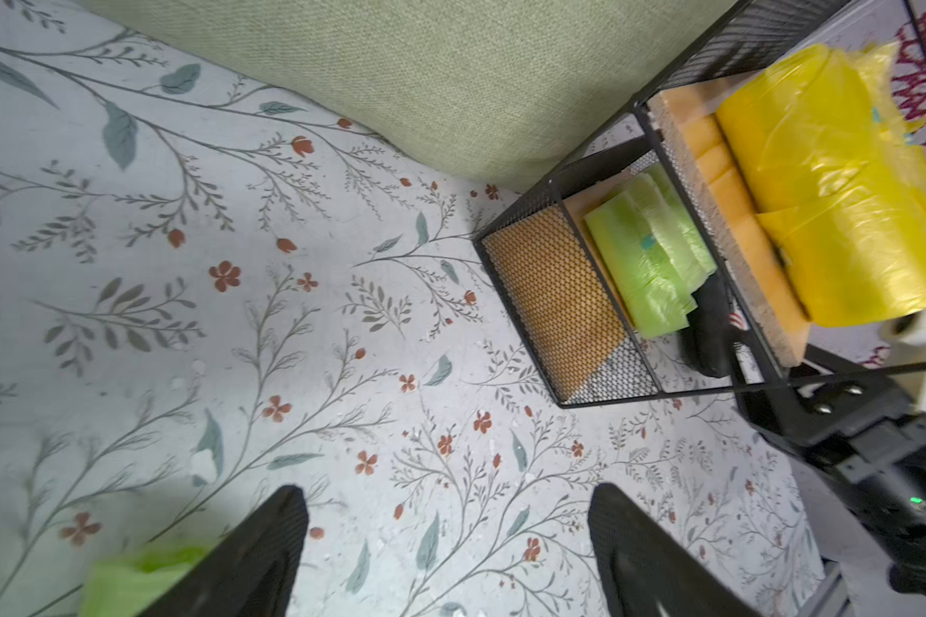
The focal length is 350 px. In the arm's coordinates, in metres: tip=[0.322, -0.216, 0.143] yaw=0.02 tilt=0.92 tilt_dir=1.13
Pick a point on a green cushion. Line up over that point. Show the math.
Green cushion: pixel (485, 82)
Going straight down, the gripper lands at: (342, 465)
Offset right in the image ~ 0.039 m
Offset up in the image ~ 0.197 m
Image right, in the arm's axes = (cos(yaw), sin(yaw)) = (cos(0.02), sin(0.02)) = (1.000, 0.020)
Image up, in the arm's axes = (-sin(yaw), cos(yaw)) = (-0.020, 1.000)
Move = offset right * image right + offset up * image up = 0.039 * (1.000, 0.020) + 0.197 * (-0.020, 1.000) = (0.035, 0.198) m
Target = tip + move = (0.322, -0.216) + (0.035, 0.198) = (0.357, -0.018) m
Length of the move = sqrt(0.035**2 + 0.198**2) = 0.201 m
Already lined up (within 0.02 m)? 0.201 >= 0.02, so no
